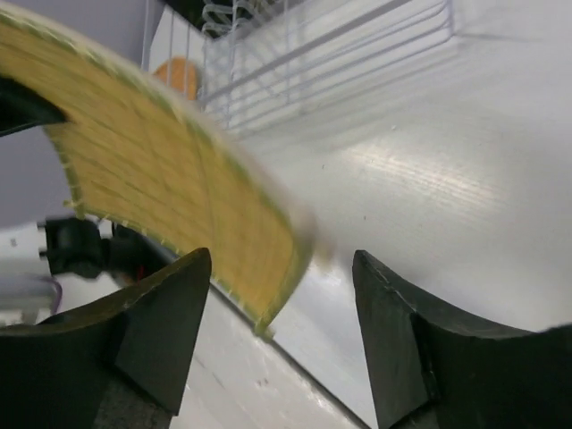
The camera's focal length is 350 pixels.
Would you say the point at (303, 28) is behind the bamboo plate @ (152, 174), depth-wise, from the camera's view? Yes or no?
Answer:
Yes.
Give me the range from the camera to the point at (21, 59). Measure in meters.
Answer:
0.168 meters.
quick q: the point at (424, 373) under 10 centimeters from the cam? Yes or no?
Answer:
Yes.
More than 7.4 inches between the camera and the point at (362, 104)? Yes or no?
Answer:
Yes.
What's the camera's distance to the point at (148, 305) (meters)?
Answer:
0.088 meters.
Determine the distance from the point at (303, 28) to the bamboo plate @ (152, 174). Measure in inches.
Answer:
14.3 inches.
